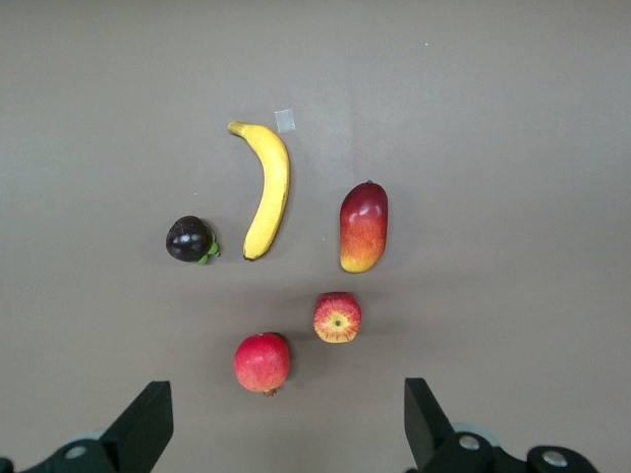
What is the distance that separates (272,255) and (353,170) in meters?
0.167

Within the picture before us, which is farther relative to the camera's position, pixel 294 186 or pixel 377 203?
pixel 294 186

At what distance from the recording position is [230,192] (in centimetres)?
56.1

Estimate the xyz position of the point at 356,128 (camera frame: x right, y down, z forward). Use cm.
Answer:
(5.7, -14.8, 54.4)

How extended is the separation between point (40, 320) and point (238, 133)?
0.418 metres

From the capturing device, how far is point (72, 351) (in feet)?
1.962

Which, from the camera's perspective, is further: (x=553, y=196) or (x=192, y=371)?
(x=192, y=371)

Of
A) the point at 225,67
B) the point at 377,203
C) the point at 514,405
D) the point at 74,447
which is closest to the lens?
the point at 74,447

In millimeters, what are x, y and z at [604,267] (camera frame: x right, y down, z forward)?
(406, 43, 550)

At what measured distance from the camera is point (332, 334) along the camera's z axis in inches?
20.22

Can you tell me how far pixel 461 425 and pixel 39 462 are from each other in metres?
0.664

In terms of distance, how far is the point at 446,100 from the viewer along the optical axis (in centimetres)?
53.4

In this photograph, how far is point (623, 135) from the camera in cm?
52.9

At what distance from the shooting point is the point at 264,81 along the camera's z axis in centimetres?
54.1

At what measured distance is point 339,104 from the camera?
54.1 centimetres

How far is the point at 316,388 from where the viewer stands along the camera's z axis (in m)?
0.588

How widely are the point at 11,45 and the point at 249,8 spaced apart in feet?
1.110

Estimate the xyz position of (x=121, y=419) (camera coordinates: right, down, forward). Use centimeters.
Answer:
(-6.0, 5.7, 12.0)

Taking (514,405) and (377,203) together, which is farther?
(514,405)

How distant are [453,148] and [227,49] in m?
0.338

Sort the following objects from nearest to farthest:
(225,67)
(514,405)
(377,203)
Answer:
(377,203) < (225,67) < (514,405)

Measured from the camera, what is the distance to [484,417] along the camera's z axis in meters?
0.582

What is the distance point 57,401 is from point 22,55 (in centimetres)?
51.5
